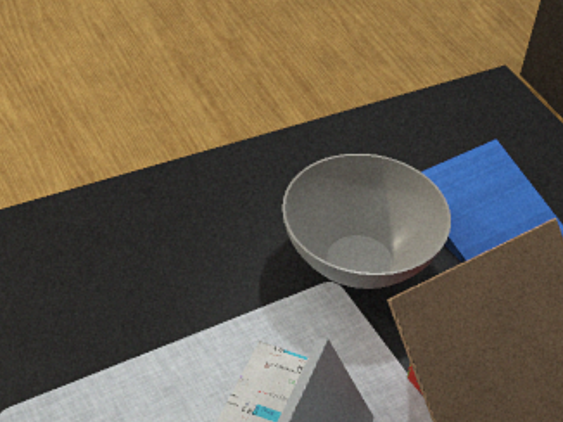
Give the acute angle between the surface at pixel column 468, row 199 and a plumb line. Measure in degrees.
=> 76
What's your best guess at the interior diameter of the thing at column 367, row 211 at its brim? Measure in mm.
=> 147
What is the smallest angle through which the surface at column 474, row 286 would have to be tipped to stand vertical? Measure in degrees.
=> 47
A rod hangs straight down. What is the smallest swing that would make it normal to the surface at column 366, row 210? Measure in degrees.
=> 48
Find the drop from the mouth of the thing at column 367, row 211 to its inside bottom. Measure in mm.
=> 64
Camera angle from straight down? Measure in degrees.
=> 45
